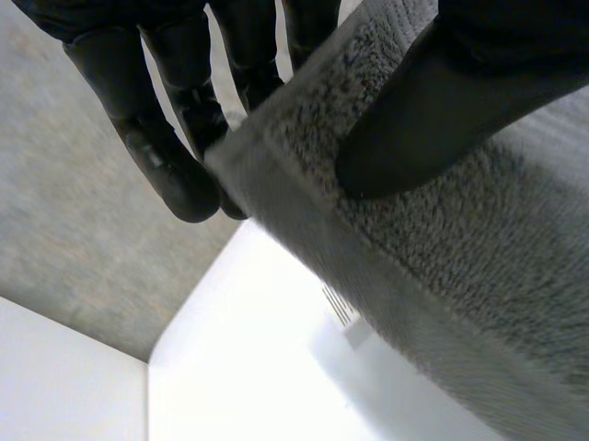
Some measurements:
<question>Which is nearer in depth, the surface at (x=96, y=102) or the surface at (x=304, y=376)?</question>
<answer>the surface at (x=304, y=376)</answer>
<question>Less than 30 centimeters from the camera: is that where the surface at (x=83, y=333) is? True or false?</question>
<answer>false</answer>
<question>For this image, determine the depth of the surface at (x=155, y=224). Use cm.</question>
<answer>about 59.9 centimeters</answer>
<question>distance camera the surface at (x=55, y=107)
Use cm.</question>
<answer>about 51.9 centimeters</answer>
<question>Camera-to-surface at (x=305, y=310) range? Use cm.</question>
<answer>about 32.7 centimeters</answer>
<question>Guess how far the surface at (x=107, y=267) is from the lens. Use cm.</question>
<answer>about 58.2 centimeters</answer>
<question>Next, the distance between the surface at (x=55, y=107) and the surface at (x=107, y=267). Use cm.</question>
<answer>about 25.3 centimeters</answer>
<question>distance between the surface at (x=305, y=310) and the surface at (x=155, y=224)? Use cm.</question>
<answer>about 37.1 centimeters</answer>
